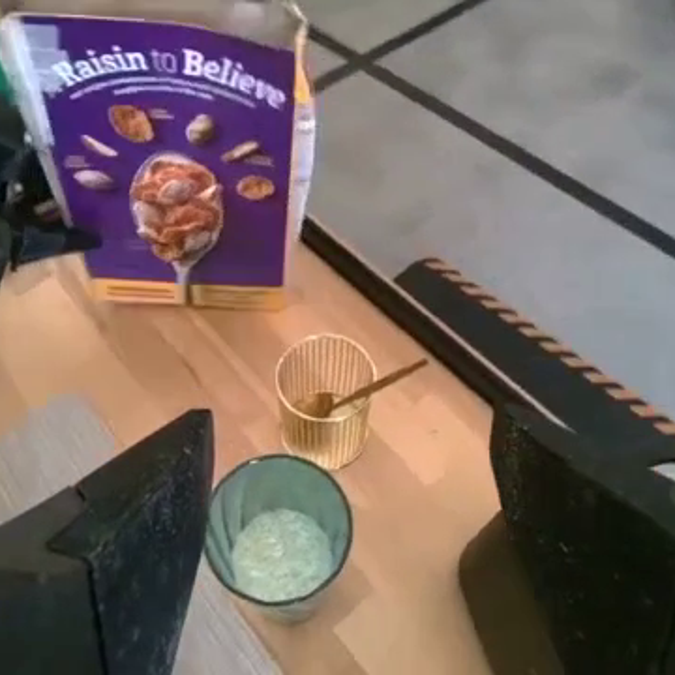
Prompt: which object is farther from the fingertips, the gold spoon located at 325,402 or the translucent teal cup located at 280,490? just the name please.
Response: gold spoon

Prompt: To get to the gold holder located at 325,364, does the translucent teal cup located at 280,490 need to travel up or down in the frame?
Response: up

